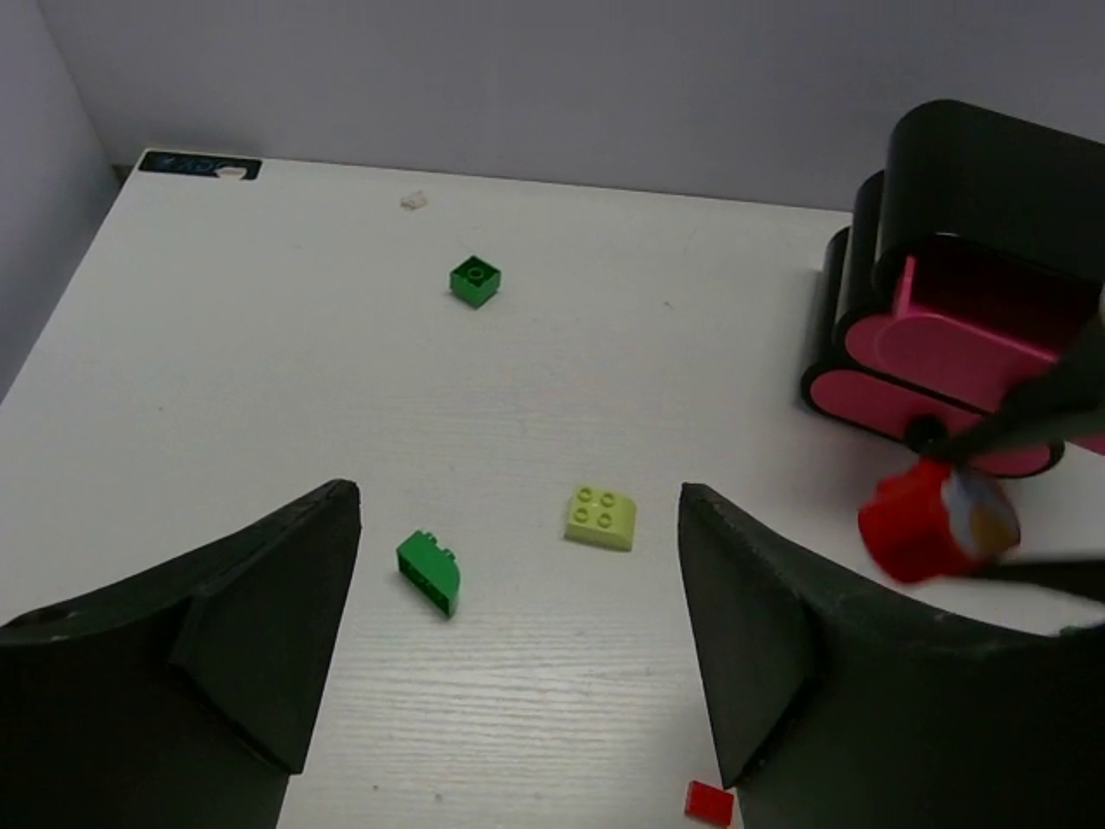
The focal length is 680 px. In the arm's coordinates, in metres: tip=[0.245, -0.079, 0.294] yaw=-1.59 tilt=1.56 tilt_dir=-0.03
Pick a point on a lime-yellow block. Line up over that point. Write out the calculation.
Lime-yellow block: pixel (599, 517)
Where the gripper would land: (454, 771)
Error right in the picture ~ 0.084 m
Error up in the picture ~ 0.152 m
Picture right, in the arm's axes = (cos(yaw), sin(yaw)) = (cos(-1.59), sin(-1.59)) = (-0.019, -1.000)
Picture up, in the arm's axes = (-sin(yaw), cos(yaw)) = (1.000, -0.019)
Move = error right * picture right + error up * picture up = 0.084 * (-0.019, -1.000) + 0.152 * (1.000, -0.019) = (0.150, -0.087) m
Target = tip + move = (0.245, -0.079) + (0.150, -0.087) = (0.395, -0.166) m
Length of the move = sqrt(0.150**2 + (-0.087)**2) = 0.173 m
Lined up before moving (within 0.02 m)? 0.173 >= 0.02, so no
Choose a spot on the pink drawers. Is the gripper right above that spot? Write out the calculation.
Pink drawers: pixel (967, 325)
Where the gripper would land: (454, 771)
Error right in the picture ~ 0.269 m
Error up in the picture ~ 0.203 m
Picture right, in the arm's axes = (cos(yaw), sin(yaw)) = (cos(-1.59), sin(-1.59)) = (-0.019, -1.000)
Picture up, in the arm's axes = (-sin(yaw), cos(yaw)) = (1.000, -0.019)
Move = error right * picture right + error up * picture up = 0.269 * (-0.019, -1.000) + 0.203 * (1.000, -0.019) = (0.198, -0.273) m
Target = tip + move = (0.245, -0.079) + (0.198, -0.273) = (0.443, -0.352) m
Length of the move = sqrt(0.198**2 + (-0.273)**2) = 0.337 m
Lined up (within 0.02 m)? 0.337 >= 0.02, so no
